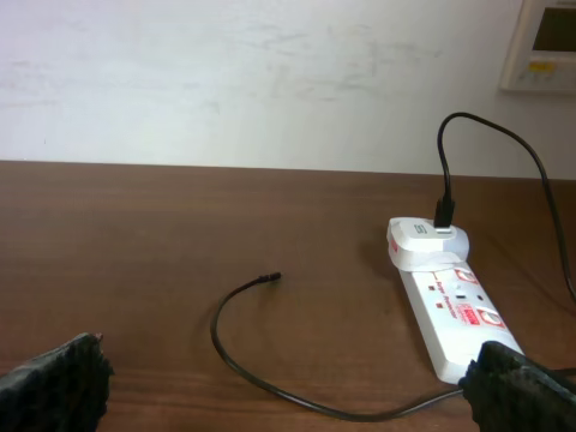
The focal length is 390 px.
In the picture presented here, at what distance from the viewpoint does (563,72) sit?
1.769ft

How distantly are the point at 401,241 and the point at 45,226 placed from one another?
1.313 feet

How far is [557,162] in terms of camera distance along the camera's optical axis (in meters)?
0.62

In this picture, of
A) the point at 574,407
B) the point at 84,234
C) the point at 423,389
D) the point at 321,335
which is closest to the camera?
the point at 574,407

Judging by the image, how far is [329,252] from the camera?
429 mm

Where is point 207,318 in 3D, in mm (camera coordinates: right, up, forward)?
(-70, -89, 337)

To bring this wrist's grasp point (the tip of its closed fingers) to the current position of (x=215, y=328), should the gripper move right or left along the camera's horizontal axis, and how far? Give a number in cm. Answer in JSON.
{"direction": "left", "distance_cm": 6.1}

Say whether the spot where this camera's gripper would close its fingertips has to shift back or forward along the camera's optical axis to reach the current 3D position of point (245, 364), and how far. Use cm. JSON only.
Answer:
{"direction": "forward", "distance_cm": 20.2}

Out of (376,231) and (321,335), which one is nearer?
(321,335)

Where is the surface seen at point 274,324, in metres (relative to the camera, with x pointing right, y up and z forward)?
(-0.012, -0.093, 0.334)

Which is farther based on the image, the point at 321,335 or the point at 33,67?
the point at 33,67

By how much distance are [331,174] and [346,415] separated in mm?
404

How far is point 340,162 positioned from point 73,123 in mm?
411

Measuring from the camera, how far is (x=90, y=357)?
88 mm

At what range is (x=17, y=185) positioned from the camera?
0.54 meters

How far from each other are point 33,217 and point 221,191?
0.759 ft

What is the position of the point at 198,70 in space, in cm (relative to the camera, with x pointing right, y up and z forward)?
(-12.6, 20.6, 54.9)

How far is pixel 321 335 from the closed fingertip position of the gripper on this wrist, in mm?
241

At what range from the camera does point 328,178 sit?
1.978 feet

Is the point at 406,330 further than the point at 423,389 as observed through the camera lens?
Yes

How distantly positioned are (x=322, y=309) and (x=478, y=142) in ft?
1.37

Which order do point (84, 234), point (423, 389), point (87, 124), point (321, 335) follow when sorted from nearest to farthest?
point (423, 389)
point (321, 335)
point (84, 234)
point (87, 124)

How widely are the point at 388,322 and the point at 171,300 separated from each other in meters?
0.20

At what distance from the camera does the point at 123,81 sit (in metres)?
0.56

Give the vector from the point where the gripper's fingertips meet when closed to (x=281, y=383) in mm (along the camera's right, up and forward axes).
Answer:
(-5, -88, 189)

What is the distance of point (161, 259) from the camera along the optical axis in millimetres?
407

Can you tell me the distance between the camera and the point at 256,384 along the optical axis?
281mm
